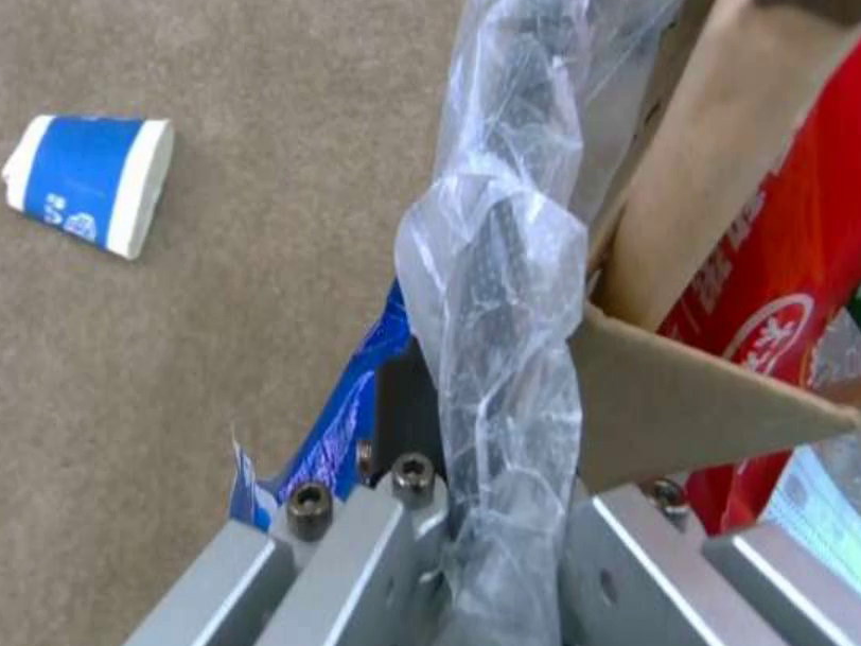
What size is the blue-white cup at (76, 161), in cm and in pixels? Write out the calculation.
True span ≈ 12.2 cm
Edge pixels: (20, 140), (159, 194)
Span in pixels = √((159 − 20)² + (194 − 140)²) = 149 px
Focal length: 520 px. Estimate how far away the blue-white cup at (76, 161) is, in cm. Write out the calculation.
Distance from the camera = focal length × true span / span in pixels = 520 × 12.2 / 149 = 42.6 cm
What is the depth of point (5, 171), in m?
0.439
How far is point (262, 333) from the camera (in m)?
0.441
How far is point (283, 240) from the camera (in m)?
0.474
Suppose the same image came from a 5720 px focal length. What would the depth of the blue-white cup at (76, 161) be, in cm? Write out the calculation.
Distance from the camera = focal length × true span / span in pixels = 5720 × 12.2 / 149 = 468.3 cm
